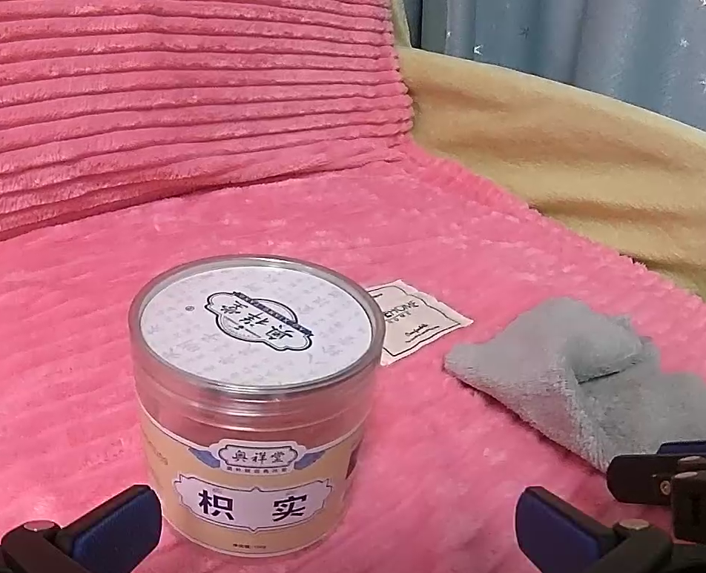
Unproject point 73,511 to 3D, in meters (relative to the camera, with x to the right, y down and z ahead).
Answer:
(-0.113, 0.087, 0.188)

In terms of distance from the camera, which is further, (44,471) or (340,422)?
(44,471)

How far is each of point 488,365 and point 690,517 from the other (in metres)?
0.158

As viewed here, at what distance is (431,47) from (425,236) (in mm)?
394

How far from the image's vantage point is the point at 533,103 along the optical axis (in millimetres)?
574

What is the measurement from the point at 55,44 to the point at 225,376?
351mm

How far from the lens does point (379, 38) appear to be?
0.648 m

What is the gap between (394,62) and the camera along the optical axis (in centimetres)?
67.1

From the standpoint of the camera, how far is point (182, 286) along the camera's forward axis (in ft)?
0.606

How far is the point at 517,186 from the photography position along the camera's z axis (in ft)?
2.053

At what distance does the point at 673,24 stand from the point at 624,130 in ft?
0.670

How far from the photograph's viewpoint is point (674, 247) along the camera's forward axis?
520 millimetres

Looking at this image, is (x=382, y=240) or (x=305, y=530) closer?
(x=305, y=530)

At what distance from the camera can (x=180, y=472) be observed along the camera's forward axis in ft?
0.549

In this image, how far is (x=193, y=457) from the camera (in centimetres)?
16.1

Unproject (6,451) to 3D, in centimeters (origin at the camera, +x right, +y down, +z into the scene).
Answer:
(-15.8, 7.0, 20.7)

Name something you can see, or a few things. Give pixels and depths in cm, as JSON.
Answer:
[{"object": "cream paper label", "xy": [420, 319], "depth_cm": 35.4}]

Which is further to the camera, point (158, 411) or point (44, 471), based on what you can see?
point (44, 471)
